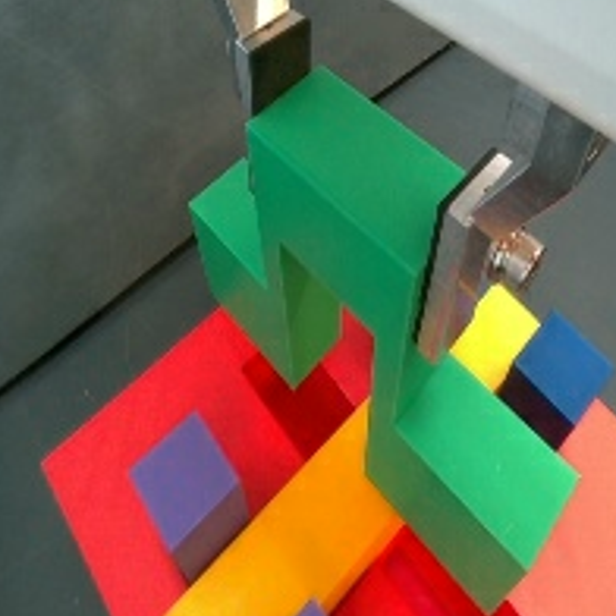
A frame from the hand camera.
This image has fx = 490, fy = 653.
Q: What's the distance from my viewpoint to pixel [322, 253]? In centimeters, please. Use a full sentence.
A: As far as I can tell, pixel [322, 253] is 14.4 cm from the camera.
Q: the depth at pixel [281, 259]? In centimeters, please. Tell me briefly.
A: The camera is separated from pixel [281, 259] by 16.9 cm.
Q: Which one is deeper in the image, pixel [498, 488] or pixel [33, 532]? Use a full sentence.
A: Of pixel [33, 532] and pixel [498, 488], the more distant from the viewpoint is pixel [33, 532].
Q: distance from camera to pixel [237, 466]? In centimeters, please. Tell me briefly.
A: The distance from the camera to pixel [237, 466] is 23.7 cm.
